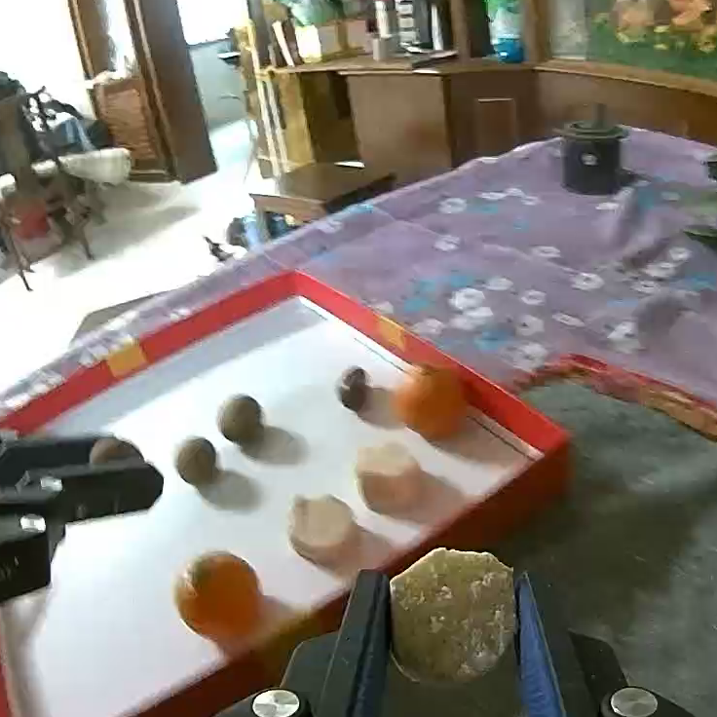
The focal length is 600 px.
[INFO] the pale dried slice near (324, 530) real width: 28 mm
[INFO] Euclidean distance the orange near (216, 596) to the pale round chunk near (454, 605): 125 mm
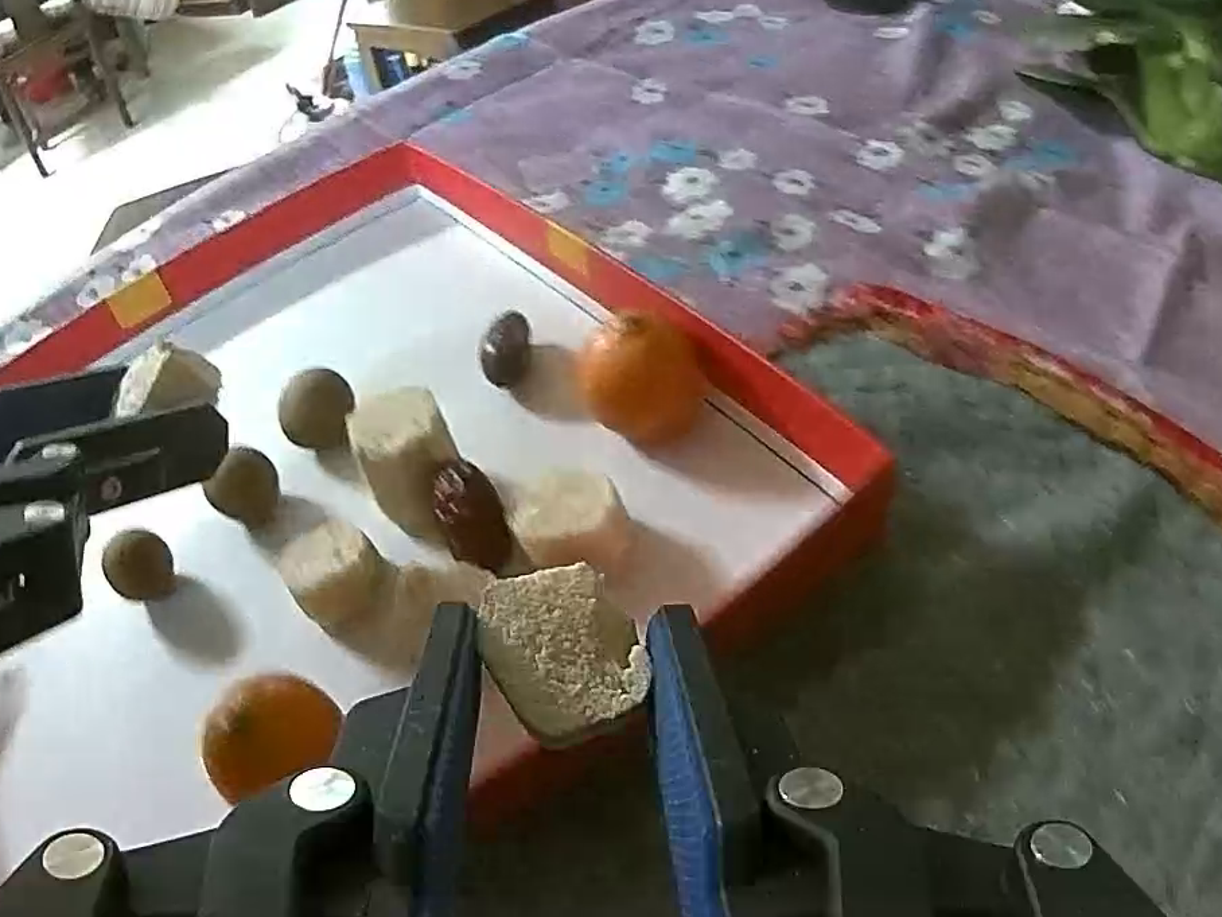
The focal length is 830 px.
[INFO] Euclidean distance the orange near (273, 725) to the pale dried slice near (565, 657): 82 mm
